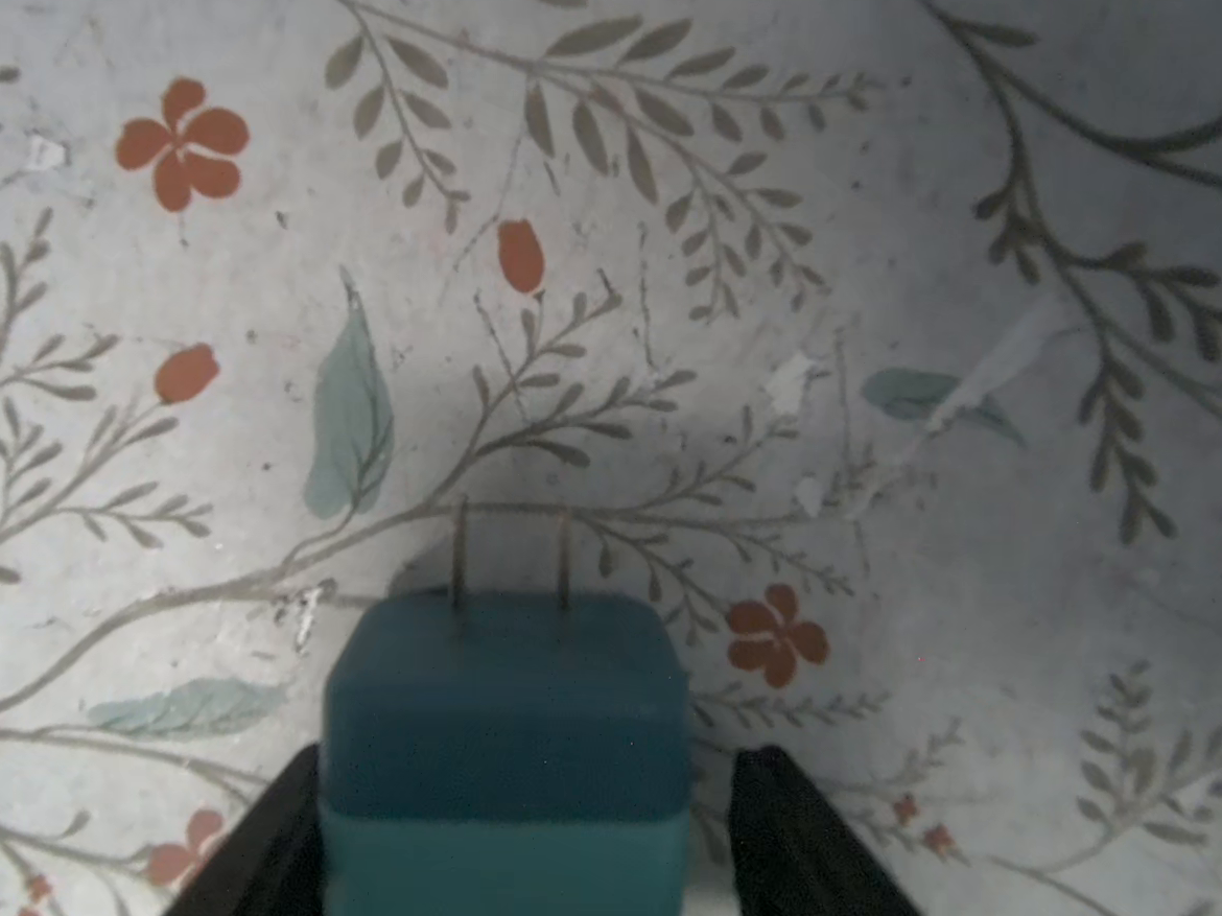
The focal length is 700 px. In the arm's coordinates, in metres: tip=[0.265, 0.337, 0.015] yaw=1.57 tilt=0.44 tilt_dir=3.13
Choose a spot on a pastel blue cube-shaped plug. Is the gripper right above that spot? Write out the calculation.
Pastel blue cube-shaped plug: at (438, 826)
Spot straight below the gripper: (559, 785)
Offset right in the image ≈ -0.012 m
Offset up in the image ≈ 0.010 m (measured parallel to the ground, though from here the point appears below the landing spot)
Image right, in the arm's axes = (cos(yaw), sin(yaw)) = (cos(1.57), sin(1.57)) = (0.001, 1.000)
Image up, in the arm's axes = (-sin(yaw), cos(yaw)) = (-1.000, 0.001)
Move = offset right × image right + offset up × image up = -0.012 × (0.001, 1.000) + 0.010 × (-1.000, 0.001) = (-0.010, -0.012) m
Goal = tip + move = (0.265, 0.337) + (-0.010, -0.012) = (0.255, 0.325) m
Length of the move = √((-0.010)² + (-0.012)²) = 0.016 m
Lined up (within 0.02 m)? 0.016 < 0.02, so yes
